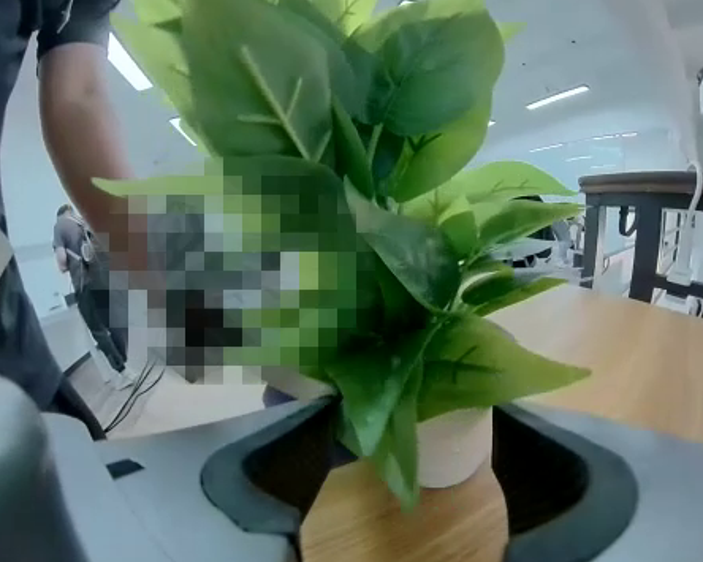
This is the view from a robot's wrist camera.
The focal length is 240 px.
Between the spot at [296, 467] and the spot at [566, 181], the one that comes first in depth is the spot at [296, 467].
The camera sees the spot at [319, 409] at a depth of 9.6 cm.
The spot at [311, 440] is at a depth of 8.8 cm.
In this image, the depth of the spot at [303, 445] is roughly 8.3 cm.
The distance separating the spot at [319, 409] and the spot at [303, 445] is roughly 1.7 cm.
